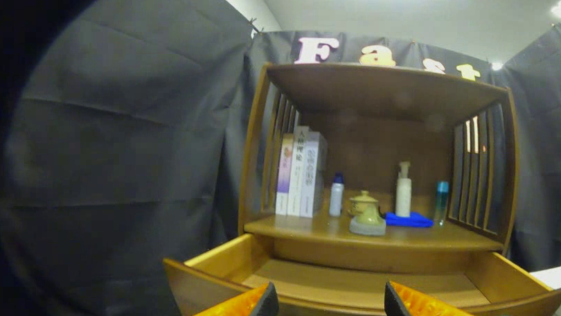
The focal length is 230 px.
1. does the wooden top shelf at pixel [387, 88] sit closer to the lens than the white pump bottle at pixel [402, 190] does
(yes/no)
Yes
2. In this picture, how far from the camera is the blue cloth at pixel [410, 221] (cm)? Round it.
Somewhere near 47 centimetres.
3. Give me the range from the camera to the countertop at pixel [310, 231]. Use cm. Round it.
41 centimetres or so.
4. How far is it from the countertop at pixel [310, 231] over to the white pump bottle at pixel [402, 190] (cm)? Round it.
Close to 33 centimetres.
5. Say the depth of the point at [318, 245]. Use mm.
I'd estimate 464 millimetres.
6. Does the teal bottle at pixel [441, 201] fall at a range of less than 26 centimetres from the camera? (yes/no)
No
